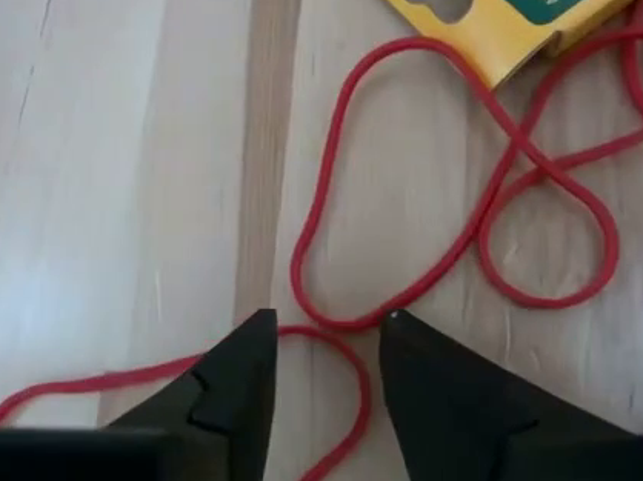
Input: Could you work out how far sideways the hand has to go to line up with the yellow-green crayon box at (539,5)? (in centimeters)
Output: right: 4.3
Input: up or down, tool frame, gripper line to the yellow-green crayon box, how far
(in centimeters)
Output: up: 6.6
